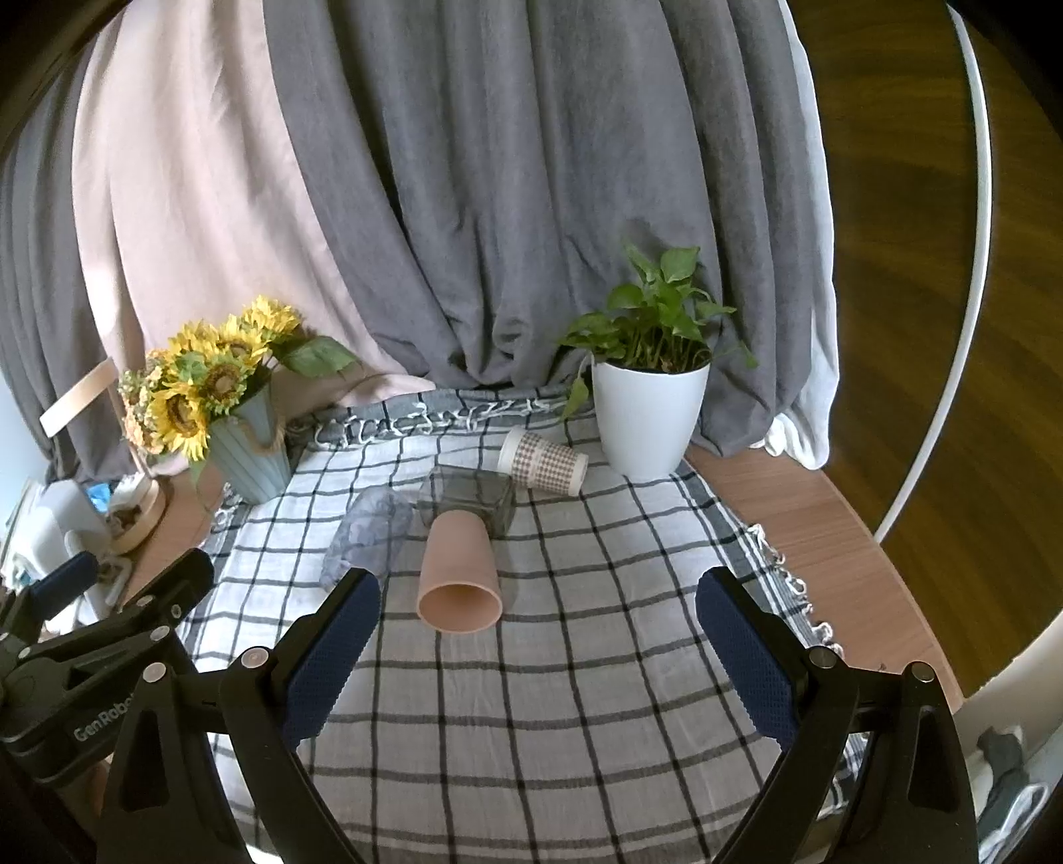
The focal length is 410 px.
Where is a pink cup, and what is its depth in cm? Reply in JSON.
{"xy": [459, 572], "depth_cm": 32.2}
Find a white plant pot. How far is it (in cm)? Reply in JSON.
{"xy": [648, 419], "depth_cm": 43.7}
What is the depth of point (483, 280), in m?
0.535
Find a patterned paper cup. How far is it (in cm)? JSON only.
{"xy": [542, 459], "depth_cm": 46.1}
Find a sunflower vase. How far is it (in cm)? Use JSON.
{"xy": [250, 452], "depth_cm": 45.3}
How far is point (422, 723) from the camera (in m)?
0.275
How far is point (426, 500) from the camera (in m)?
0.491
